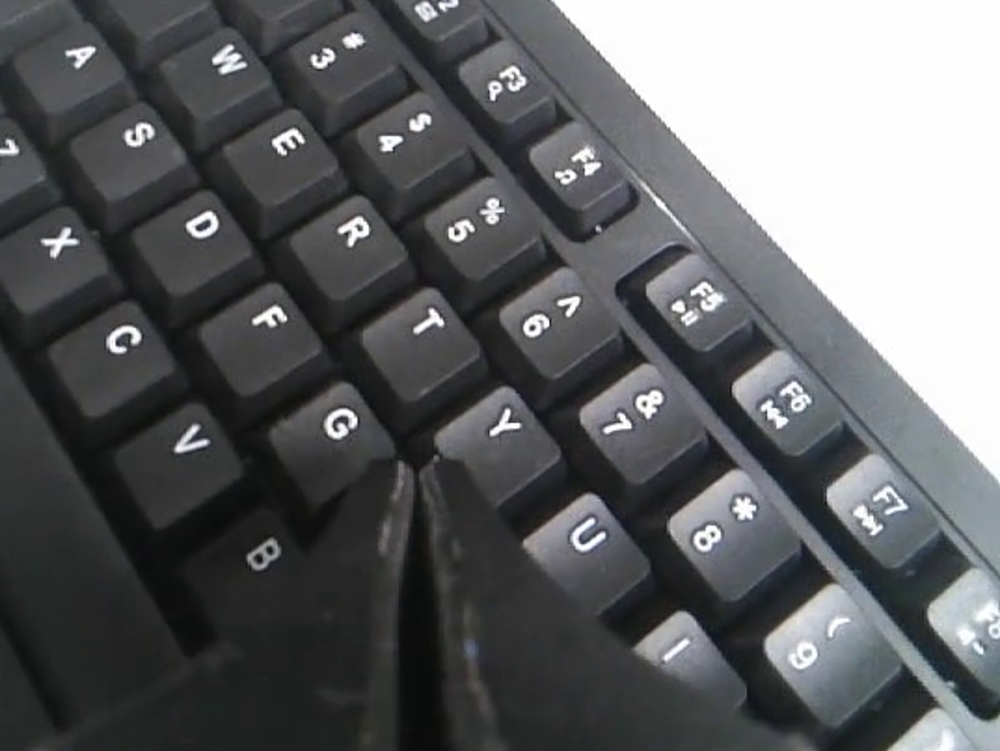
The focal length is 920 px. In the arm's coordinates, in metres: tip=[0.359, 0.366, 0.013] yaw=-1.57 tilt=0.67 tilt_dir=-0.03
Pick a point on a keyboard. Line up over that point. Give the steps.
Keyboard: pixel (215, 211)
Where the gripper would land: (412, 579)
Error right in the image: about -0.031 m
Error up in the image: about 0.054 m
Image right, in the arm's axes = (cos(yaw), sin(yaw)) = (cos(-1.57), sin(-1.57)) = (0.001, -1.000)
Image up, in the arm's axes = (-sin(yaw), cos(yaw)) = (1.000, 0.001)
Move = error right * image right + error up * image up = -0.031 * (0.001, -1.000) + 0.054 * (1.000, 0.001) = (0.054, 0.031) m
Goal = tip + move = (0.359, 0.366) + (0.054, 0.031) = (0.413, 0.397) m
Distance to move = sqrt(0.054^2 + 0.031^2) = 0.062 m
Lined up to begin with (within 0.02 m)? 0.062 >= 0.02, so no
